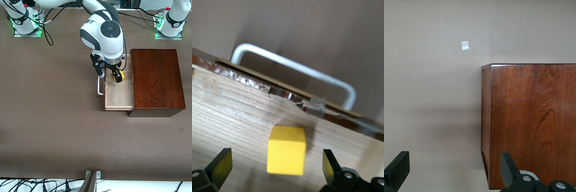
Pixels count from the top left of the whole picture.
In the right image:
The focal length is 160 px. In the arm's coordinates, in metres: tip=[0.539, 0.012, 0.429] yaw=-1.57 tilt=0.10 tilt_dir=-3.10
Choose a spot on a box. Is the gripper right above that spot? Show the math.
Box: pixel (539, 124)
Spot straight below the gripper: (461, 93)
Error right in the picture ~ 0.203 m
Error up in the picture ~ -0.053 m
Picture right, in the arm's axes = (cos(yaw), sin(yaw)) = (cos(-1.57), sin(-1.57)) = (0.001, -1.000)
Picture up, in the arm's axes = (-sin(yaw), cos(yaw)) = (1.000, 0.001)
Move = error right * picture right + error up * picture up = 0.203 * (0.001, -1.000) + (-0.053) * (1.000, 0.001) = (-0.053, -0.203) m
New position = tip + move = (0.539, 0.012) + (-0.053, -0.203) = (0.486, -0.191) m
Length of the move = sqrt((-0.053)**2 + (-0.203)**2) = 0.210 m
Lined up (within 0.02 m)? 0.210 >= 0.02, so no
